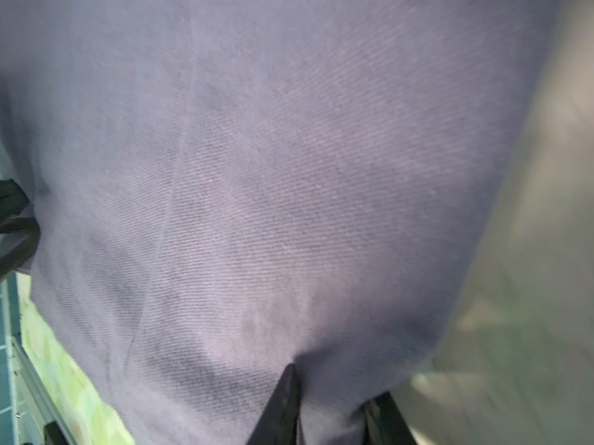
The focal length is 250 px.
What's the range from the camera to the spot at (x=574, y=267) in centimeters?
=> around 5 cm
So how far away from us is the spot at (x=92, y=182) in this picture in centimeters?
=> around 15 cm
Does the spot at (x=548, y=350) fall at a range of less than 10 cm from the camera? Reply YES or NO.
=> YES
